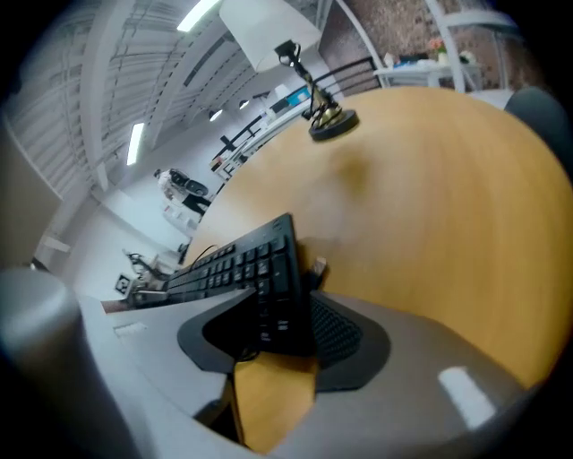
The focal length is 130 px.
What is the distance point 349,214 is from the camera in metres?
0.136

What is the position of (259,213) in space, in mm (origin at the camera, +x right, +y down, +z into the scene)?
(-49, -22, 259)

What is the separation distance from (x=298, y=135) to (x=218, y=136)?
6.372 m

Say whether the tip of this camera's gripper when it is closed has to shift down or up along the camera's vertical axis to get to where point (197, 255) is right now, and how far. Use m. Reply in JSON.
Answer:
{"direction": "down", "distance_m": 0.035}

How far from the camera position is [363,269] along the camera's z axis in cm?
9.8

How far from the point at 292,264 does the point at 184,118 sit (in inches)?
254.83

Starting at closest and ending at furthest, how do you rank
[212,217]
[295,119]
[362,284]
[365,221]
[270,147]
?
[362,284] → [365,221] → [212,217] → [270,147] → [295,119]

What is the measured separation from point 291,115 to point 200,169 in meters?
4.852

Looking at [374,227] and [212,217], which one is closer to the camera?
[374,227]

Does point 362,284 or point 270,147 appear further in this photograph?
point 270,147

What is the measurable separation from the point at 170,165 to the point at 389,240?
5558mm

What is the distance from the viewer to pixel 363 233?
11.5 centimetres

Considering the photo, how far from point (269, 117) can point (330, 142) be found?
5.809 ft

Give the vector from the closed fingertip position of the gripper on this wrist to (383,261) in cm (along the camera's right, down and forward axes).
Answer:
(8.6, -2.4, -1.5)

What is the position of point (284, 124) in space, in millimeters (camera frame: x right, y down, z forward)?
(0, -882, 1029)

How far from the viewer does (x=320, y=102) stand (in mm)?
244

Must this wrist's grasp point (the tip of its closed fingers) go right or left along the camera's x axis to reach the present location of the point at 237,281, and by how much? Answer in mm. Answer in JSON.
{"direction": "left", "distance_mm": 38}

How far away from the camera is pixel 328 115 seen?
0.842 feet

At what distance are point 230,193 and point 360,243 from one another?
503 mm

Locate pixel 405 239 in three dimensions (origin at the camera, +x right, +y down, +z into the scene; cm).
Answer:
(9.9, 1.2, 8.9)

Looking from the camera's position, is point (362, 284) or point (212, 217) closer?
point (362, 284)

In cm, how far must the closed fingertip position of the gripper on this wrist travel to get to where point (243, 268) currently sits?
4.0

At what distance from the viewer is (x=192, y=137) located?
13.495 ft

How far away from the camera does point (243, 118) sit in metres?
5.232

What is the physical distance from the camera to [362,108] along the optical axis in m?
0.293

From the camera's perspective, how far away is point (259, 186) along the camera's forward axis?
345 millimetres

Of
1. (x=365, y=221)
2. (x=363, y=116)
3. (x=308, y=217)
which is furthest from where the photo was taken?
(x=363, y=116)
